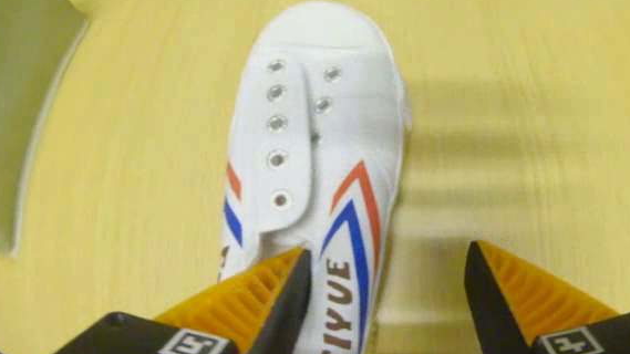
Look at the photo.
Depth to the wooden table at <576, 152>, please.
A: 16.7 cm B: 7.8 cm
A
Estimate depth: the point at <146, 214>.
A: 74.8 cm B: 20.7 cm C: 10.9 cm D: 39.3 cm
B
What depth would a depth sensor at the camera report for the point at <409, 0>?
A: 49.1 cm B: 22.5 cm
B
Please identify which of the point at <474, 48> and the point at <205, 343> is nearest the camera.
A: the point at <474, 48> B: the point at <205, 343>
B
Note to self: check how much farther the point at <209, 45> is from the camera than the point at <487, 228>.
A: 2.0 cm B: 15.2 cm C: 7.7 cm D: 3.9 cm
C
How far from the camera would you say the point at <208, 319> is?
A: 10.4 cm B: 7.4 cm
A
